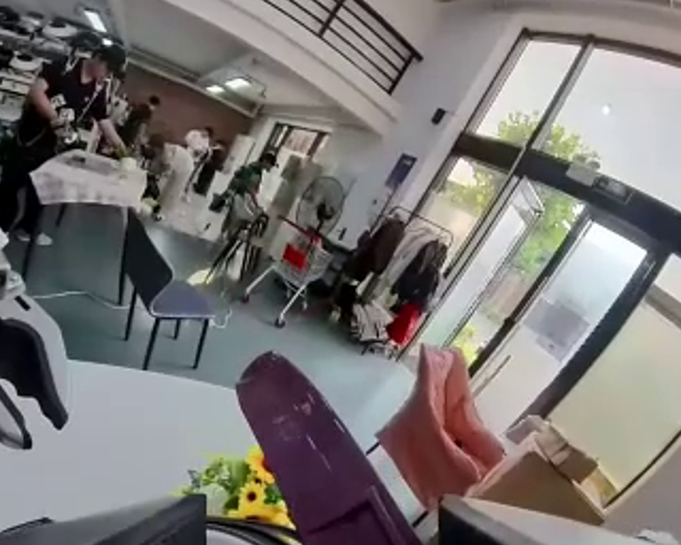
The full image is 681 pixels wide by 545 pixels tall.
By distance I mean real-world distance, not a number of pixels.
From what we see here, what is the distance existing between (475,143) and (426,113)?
780 millimetres

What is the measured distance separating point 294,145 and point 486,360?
5136 mm

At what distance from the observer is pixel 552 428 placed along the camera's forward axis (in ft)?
4.741

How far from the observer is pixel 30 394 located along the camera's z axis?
0.183m

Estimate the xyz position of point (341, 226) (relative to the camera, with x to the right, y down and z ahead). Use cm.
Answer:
(1.7, -65.7, 467.6)

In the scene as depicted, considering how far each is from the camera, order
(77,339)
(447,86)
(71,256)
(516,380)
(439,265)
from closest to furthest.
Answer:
(77,339) < (71,256) < (516,380) < (439,265) < (447,86)

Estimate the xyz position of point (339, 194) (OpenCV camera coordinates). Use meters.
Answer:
(-0.009, -1.035, 4.348)

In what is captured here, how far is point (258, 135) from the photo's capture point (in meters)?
6.188

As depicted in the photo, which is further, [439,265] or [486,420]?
[439,265]

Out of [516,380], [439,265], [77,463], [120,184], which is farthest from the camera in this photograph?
[439,265]

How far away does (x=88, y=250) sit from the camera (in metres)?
2.338

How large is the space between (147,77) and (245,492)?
736.4 cm

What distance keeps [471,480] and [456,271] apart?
2.583 m

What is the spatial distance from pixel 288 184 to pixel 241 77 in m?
1.971

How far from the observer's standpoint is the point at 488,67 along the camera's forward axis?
3.677 meters

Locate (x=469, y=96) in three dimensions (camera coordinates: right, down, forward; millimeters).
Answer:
(1558, -2178, 3755)

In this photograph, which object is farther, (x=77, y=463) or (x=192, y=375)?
(x=192, y=375)

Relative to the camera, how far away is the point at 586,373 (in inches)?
89.52

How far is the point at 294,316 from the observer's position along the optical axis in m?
3.330

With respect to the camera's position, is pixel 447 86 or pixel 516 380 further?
pixel 447 86

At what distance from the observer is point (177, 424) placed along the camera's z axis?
1.805ft

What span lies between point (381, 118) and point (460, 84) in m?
1.147

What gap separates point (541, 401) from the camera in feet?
7.956
